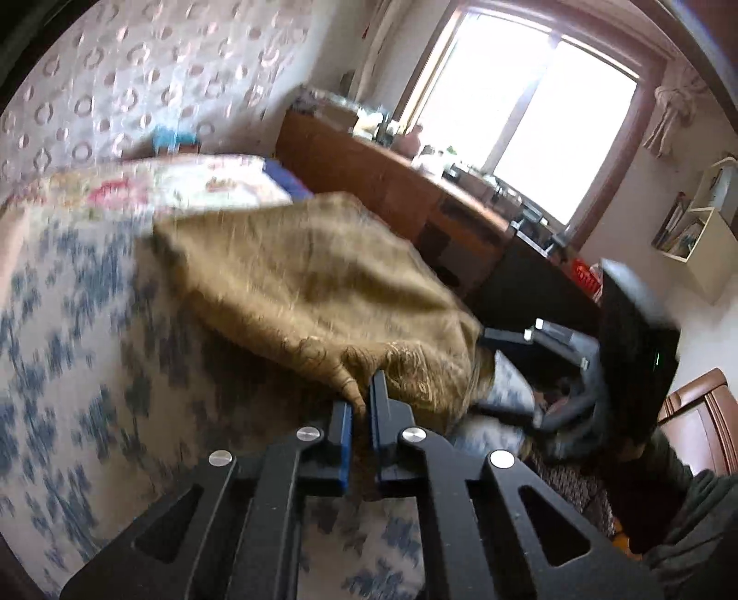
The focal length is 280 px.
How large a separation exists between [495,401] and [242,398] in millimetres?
255

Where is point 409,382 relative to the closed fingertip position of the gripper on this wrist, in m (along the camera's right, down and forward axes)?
(0.026, 0.004, 0.021)

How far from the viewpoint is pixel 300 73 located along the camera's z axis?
1.539 meters

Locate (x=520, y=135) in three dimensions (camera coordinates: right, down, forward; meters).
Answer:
(0.946, -1.045, 1.265)

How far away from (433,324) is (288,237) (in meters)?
0.172

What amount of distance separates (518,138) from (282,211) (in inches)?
66.21

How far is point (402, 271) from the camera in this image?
30.2cm

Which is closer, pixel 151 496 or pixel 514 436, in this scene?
pixel 151 496

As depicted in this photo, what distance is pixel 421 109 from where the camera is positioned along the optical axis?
160.7cm

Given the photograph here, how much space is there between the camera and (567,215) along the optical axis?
1.243 metres

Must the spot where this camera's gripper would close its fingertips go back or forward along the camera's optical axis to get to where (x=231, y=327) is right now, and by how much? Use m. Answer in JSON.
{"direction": "forward", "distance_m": 0.034}

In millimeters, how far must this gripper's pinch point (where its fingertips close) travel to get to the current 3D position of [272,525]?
89

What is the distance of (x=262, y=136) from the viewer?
1765mm

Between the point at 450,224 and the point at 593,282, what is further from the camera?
the point at 450,224

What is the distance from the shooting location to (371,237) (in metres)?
0.334

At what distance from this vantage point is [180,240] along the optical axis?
23.4cm

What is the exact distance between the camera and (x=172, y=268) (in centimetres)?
22.2

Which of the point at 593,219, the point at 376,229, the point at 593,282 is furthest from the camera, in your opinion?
the point at 593,219

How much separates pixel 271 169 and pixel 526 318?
128.5 centimetres

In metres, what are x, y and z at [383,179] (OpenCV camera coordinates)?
(0.120, -0.715, 1.439)

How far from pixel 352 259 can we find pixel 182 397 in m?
0.198

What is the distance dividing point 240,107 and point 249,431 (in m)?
2.111

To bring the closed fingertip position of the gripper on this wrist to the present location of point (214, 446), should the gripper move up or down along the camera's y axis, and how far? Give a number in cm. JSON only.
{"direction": "down", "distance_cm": 5.1}

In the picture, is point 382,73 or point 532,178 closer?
point 532,178

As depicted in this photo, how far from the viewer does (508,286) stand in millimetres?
837

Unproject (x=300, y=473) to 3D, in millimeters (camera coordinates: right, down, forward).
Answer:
(-16, 43, 65)

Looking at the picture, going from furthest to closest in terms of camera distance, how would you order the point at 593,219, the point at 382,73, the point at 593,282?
the point at 382,73, the point at 593,219, the point at 593,282
